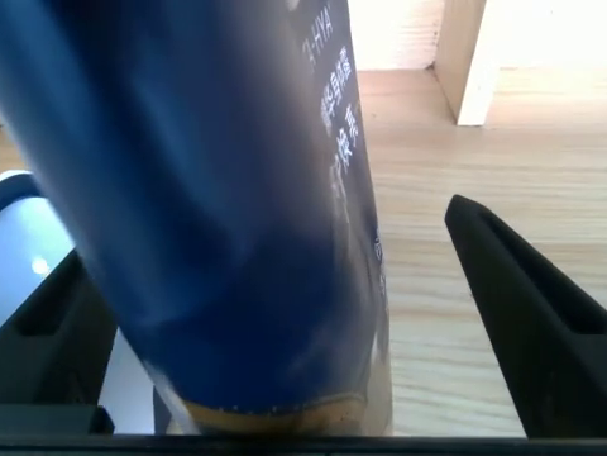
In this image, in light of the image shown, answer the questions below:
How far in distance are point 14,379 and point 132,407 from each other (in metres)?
0.072

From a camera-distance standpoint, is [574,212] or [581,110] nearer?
[574,212]

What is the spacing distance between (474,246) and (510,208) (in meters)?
0.147

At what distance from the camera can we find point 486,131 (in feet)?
0.976

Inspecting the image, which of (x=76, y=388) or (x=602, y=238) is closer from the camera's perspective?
(x=76, y=388)

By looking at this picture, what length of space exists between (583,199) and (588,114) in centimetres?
9.5

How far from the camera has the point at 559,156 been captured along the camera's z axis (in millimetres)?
269

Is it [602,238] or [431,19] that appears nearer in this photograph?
[602,238]

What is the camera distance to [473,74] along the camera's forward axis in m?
0.278

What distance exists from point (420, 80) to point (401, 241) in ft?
0.623

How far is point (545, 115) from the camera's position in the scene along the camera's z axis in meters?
0.304

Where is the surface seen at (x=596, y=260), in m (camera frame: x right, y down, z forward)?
(0.137, 0.015, 0.210)

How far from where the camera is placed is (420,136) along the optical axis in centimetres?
30.0

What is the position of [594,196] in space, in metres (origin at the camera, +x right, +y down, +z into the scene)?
(0.157, -0.017, 0.241)

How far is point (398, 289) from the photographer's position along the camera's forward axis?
20.5 cm

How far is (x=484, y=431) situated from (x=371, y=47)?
0.314 meters

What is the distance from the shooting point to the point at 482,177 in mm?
261

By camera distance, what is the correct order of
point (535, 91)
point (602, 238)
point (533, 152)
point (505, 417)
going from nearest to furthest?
1. point (505, 417)
2. point (602, 238)
3. point (533, 152)
4. point (535, 91)

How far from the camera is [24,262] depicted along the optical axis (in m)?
0.141

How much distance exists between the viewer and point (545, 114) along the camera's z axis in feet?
1.002

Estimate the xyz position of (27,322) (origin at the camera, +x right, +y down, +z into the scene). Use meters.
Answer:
(-0.052, 0.018, 0.074)

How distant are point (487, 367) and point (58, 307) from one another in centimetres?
16.0

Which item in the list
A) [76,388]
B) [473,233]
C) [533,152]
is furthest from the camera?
[533,152]
